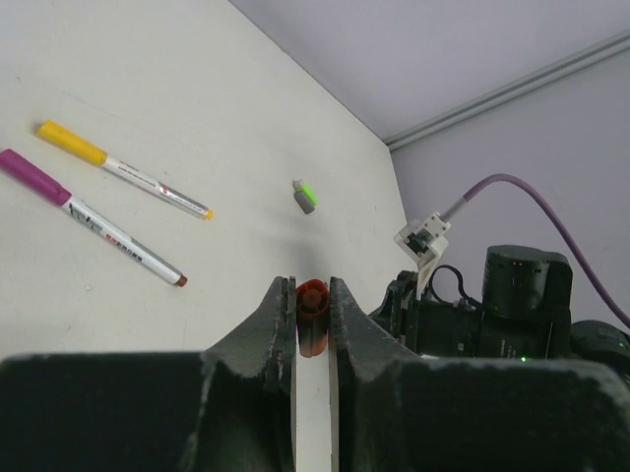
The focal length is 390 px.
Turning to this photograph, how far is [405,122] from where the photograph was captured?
2.874 ft

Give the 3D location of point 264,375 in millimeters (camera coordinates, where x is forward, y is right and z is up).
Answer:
(58, -8, -20)

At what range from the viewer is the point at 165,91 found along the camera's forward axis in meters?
0.356

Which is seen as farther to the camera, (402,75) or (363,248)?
(402,75)

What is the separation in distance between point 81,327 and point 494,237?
74.6 cm

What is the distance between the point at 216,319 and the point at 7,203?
16.6 cm

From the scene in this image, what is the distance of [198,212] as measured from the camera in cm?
33.8

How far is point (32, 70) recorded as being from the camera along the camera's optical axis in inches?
10.14

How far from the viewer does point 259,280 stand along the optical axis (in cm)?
38.5

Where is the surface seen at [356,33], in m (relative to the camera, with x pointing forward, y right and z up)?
(0.615, 0.066, 0.331)

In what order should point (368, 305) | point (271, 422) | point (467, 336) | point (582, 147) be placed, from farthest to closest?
point (582, 147)
point (368, 305)
point (467, 336)
point (271, 422)

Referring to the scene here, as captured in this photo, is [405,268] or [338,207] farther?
[405,268]

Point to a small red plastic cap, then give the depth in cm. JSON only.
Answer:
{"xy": [313, 329], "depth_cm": 12.6}

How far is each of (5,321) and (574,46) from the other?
0.932 metres

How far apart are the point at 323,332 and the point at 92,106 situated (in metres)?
0.267

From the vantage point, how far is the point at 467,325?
0.370m

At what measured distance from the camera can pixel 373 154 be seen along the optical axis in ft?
2.639

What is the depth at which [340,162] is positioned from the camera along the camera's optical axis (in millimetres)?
643
